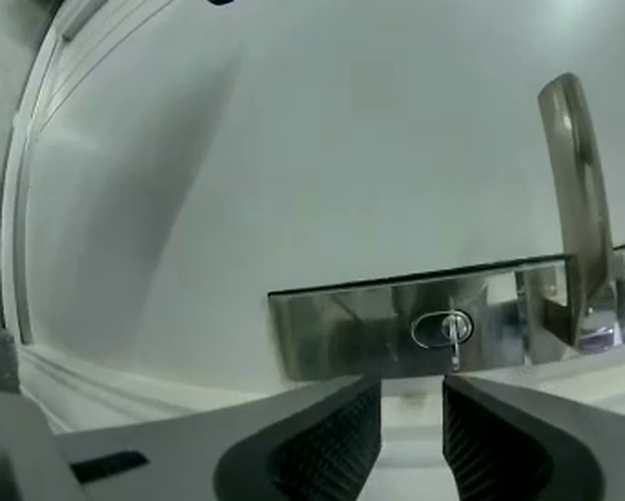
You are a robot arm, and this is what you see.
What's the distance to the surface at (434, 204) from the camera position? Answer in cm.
16.1 cm
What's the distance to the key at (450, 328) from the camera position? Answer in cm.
14.5 cm
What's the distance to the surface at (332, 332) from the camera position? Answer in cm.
18.2 cm
